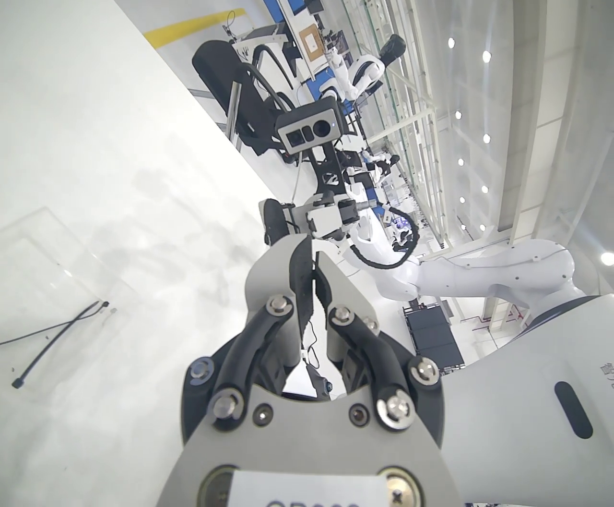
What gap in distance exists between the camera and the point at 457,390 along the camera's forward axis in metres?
0.40

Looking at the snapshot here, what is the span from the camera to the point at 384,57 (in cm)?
207.3

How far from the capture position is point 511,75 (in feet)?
10.54

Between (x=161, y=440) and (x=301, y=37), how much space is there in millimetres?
2648

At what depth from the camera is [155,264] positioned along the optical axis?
10.03 inches

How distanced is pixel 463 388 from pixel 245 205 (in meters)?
0.54

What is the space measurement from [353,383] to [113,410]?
21.7 centimetres

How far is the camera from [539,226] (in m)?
4.30

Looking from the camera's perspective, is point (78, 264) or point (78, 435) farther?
point (78, 264)

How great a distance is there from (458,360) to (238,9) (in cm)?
731.6

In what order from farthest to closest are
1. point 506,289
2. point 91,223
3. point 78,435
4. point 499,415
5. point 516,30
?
point 516,30 > point 506,289 > point 499,415 > point 91,223 > point 78,435

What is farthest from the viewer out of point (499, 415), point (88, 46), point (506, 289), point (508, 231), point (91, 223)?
point (508, 231)

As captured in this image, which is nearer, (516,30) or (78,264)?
(78,264)

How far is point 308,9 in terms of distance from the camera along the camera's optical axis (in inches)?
127.99

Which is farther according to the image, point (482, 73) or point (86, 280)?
point (482, 73)

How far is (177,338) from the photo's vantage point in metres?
0.25

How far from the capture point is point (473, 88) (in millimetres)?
4028

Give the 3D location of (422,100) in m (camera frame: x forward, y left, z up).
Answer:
(5.051, -2.487, 3.474)

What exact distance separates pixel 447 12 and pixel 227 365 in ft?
19.58

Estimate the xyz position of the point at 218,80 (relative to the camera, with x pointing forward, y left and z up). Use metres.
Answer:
(0.823, 0.353, 0.645)

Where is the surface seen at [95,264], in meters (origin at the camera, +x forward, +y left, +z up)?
(0.201, 0.200, -0.010)

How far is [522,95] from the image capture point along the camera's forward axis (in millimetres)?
3296
